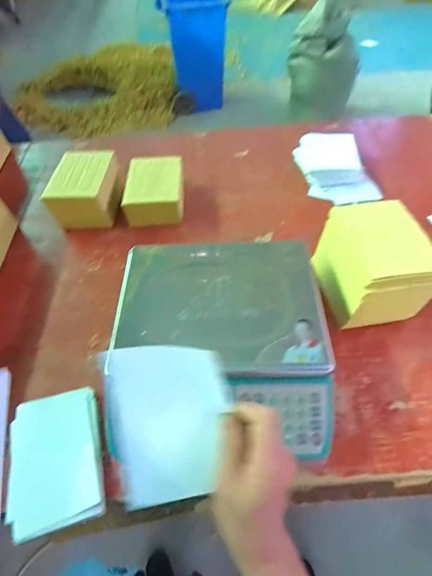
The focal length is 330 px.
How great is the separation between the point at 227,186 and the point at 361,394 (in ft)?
1.82

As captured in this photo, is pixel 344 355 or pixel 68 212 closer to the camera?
pixel 344 355

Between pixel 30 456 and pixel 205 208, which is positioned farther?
pixel 205 208

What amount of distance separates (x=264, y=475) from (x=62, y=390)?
373 millimetres

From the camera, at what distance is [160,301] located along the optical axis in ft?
1.58

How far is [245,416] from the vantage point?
0.954 feet

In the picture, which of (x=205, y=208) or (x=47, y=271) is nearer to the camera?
(x=47, y=271)

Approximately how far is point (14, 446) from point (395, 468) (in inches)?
20.78

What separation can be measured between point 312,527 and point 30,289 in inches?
45.64

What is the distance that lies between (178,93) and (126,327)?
241.0cm

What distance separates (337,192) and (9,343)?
73.0 cm

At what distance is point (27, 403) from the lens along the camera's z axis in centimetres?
49.3

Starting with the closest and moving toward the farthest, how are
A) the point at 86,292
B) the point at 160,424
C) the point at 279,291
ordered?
the point at 160,424 < the point at 279,291 < the point at 86,292

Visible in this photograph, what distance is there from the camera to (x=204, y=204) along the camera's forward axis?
30.18 inches

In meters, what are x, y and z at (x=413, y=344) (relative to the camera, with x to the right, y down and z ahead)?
(0.318, 0.091, 0.528)

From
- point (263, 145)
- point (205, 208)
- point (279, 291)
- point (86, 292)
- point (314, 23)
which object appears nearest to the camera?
point (279, 291)

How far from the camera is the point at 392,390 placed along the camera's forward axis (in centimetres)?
49.2

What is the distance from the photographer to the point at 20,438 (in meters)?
0.47

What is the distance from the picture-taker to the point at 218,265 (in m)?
0.51

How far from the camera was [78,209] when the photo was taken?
0.67 meters

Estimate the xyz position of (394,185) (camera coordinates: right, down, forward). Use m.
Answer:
(0.454, -0.261, 0.831)

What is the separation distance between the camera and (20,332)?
58.8cm

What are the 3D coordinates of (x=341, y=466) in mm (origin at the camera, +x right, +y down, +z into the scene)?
(167, 238, 437)
